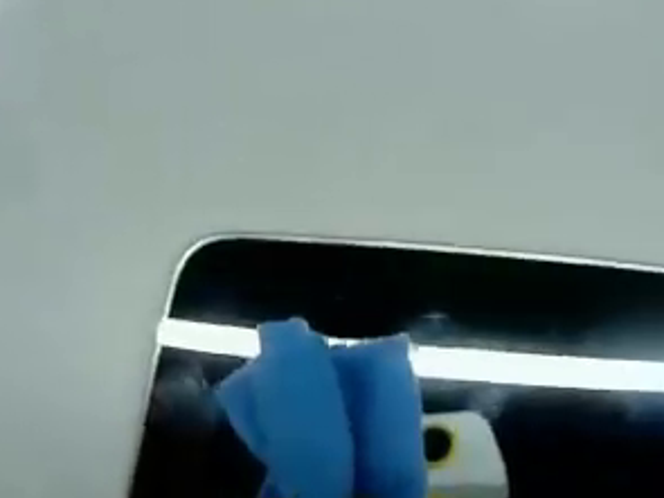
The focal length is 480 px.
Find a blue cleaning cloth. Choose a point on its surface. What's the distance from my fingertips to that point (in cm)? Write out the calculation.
Where the fingertips would meet: at (340, 486), depth ≈ 12.8 cm
Blue cleaning cloth: at (322, 411), depth ≈ 10.8 cm
Forward = object depth − fingertip depth = 10.8 − 12.8 = -2.0 cm
Right of the fingertips ≈ -0.6 cm
Down from the fingertips ≈ -2.8 cm
Distance = √(forward² + right² + down²) = √((-2.0)² + (-0.6)² + (-2.8)²) = 3.5 cm
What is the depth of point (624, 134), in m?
0.139
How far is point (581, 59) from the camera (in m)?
0.152
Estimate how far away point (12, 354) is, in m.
0.183
